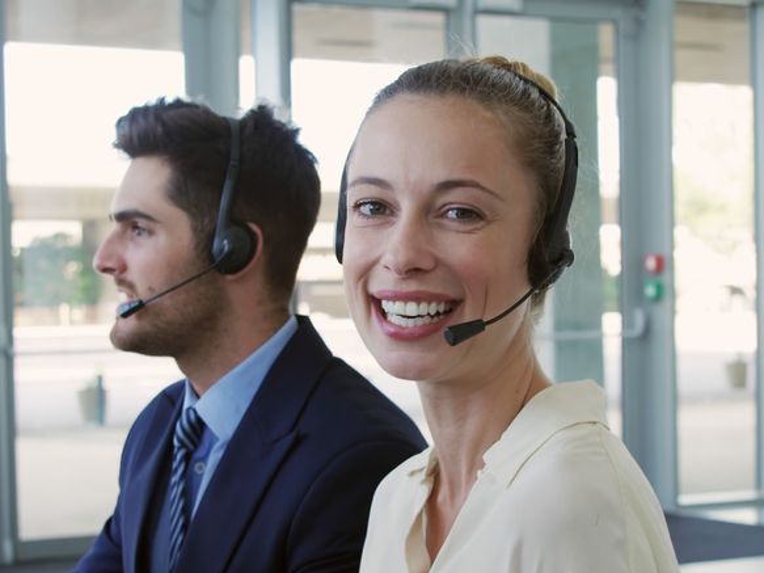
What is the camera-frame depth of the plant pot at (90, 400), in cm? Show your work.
Edges: (95, 374), (95, 426)
Actual span across the line of sight ≈ 24.1 cm
Span in the image = 426 - 374 = 52 px
Focal length ≈ 1370 px
Distance = focal length · actual span / span in the image = 1370 · 24.1 / 52 = 634.9 cm
